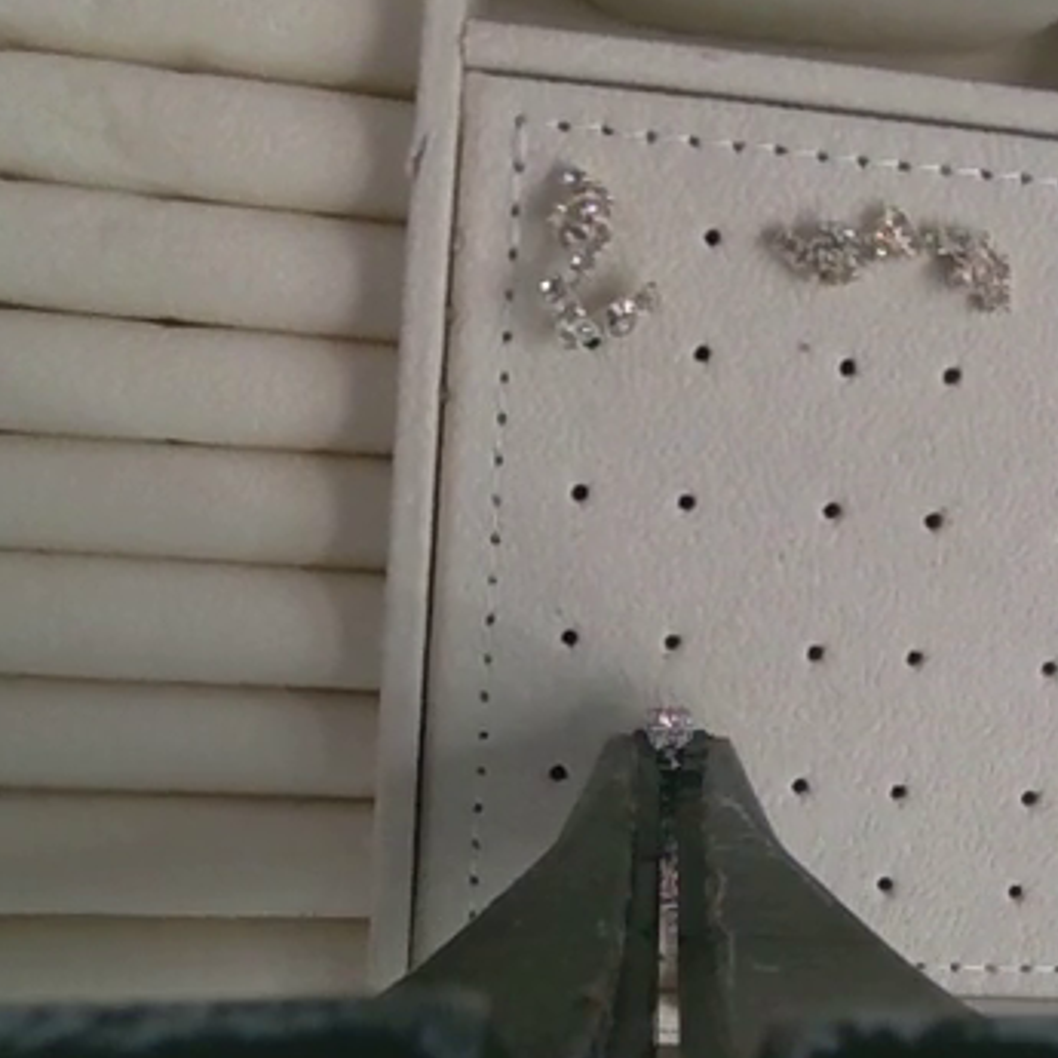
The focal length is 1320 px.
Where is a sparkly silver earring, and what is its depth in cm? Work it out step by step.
Pixel: (829, 249)
Opposite edges: (772, 230), (1010, 272)
Size in pixels = √((1010 − 772)² + (272 − 230)²) = 242 px
Real size ≈ 2.6 cm
Depth = focal length × real size / size in pixels = 1320 × 2.6 / 242 = 14.2 cm
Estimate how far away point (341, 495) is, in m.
0.15
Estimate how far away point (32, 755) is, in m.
0.15
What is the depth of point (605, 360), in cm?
14.2
